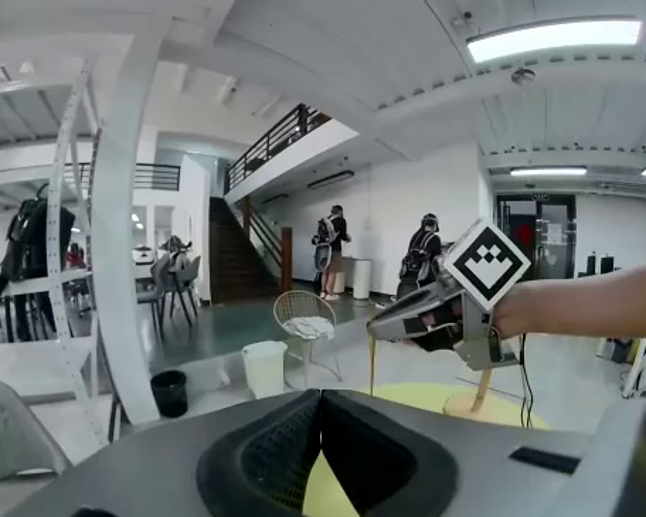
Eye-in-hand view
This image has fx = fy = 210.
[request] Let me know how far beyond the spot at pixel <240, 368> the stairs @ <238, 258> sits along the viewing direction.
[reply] about 9.5 feet
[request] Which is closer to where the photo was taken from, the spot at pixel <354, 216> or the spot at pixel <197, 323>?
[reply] the spot at pixel <197, 323>
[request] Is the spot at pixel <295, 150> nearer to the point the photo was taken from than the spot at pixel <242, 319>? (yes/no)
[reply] no
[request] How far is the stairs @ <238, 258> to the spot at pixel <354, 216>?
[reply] about 8.6 feet
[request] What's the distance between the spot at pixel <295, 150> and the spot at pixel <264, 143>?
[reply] about 6.3 feet
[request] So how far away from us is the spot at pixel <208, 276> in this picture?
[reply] about 10.0 feet
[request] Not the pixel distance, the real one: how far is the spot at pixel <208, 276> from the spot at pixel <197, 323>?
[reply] about 3.3 feet
